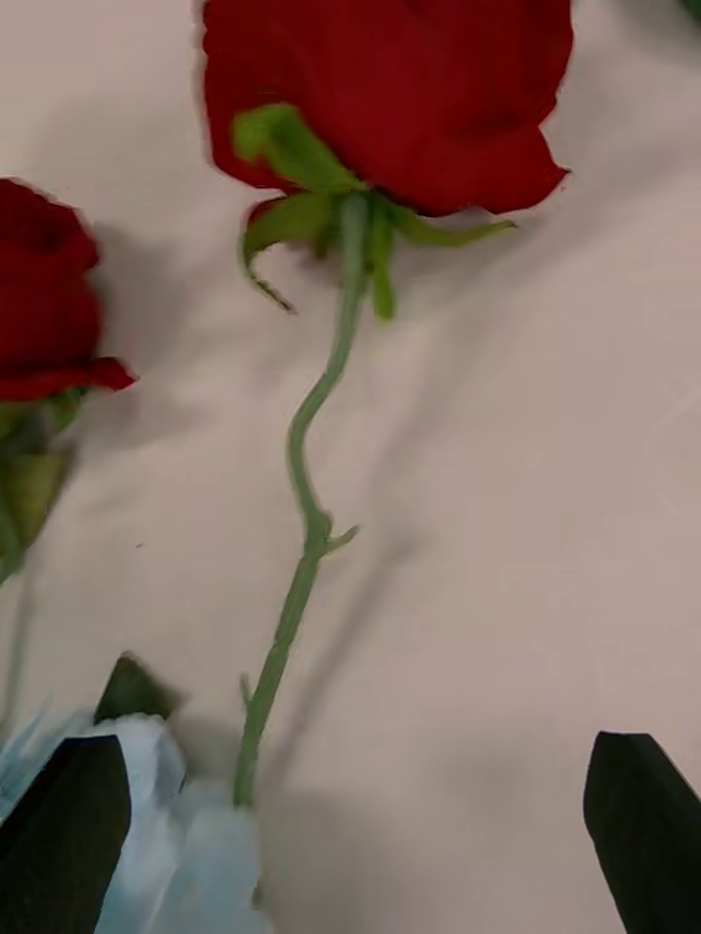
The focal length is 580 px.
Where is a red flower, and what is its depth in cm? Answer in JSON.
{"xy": [50, 323], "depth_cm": 17.1}
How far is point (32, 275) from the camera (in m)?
0.159
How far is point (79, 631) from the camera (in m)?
0.212
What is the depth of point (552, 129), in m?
0.156
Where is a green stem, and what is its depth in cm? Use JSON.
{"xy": [354, 215], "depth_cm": 15.5}
